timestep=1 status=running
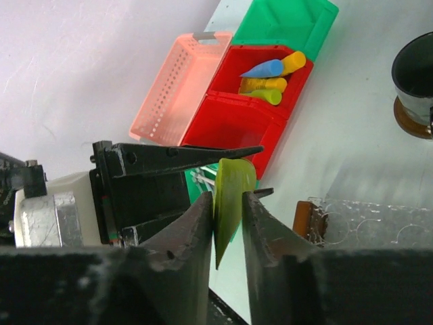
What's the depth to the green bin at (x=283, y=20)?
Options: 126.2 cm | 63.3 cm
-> 63.3 cm
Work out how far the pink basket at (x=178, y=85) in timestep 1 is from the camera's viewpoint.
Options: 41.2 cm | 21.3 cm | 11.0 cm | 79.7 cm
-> 79.7 cm
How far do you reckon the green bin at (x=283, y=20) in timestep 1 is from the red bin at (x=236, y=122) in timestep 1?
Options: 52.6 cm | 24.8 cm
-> 24.8 cm
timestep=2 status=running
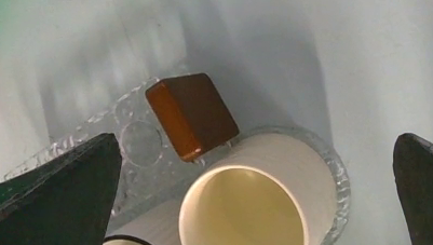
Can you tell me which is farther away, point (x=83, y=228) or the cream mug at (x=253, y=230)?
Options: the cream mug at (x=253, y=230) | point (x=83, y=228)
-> the cream mug at (x=253, y=230)
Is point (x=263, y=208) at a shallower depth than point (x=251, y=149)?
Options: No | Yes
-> No
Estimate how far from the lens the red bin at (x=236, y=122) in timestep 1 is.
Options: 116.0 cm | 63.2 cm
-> 63.2 cm
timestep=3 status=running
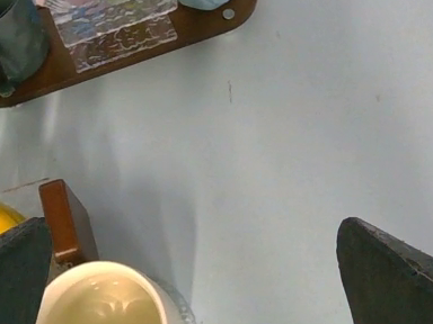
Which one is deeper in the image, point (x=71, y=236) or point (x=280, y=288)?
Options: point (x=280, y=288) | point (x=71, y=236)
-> point (x=280, y=288)
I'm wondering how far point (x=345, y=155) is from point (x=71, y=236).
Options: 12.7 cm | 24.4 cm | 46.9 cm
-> 24.4 cm
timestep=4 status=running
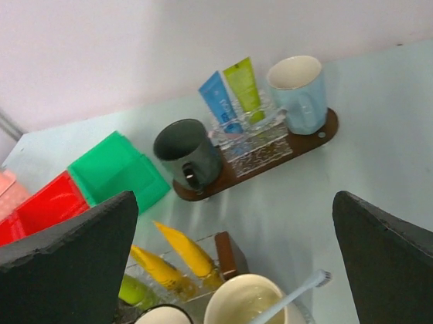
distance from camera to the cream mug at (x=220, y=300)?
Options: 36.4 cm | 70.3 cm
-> 36.4 cm
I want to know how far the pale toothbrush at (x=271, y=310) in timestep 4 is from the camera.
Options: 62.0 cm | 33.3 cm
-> 33.3 cm
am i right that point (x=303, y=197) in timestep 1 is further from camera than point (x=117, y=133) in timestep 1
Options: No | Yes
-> No
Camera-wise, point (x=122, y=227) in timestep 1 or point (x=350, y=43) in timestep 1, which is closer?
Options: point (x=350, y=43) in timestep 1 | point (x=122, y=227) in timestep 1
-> point (x=122, y=227) in timestep 1
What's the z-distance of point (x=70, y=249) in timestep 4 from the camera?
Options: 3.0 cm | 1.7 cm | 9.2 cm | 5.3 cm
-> 9.2 cm
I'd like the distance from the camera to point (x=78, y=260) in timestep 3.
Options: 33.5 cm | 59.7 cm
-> 33.5 cm
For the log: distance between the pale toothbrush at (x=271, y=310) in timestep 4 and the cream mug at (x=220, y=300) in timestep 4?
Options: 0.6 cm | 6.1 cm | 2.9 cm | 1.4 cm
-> 6.1 cm
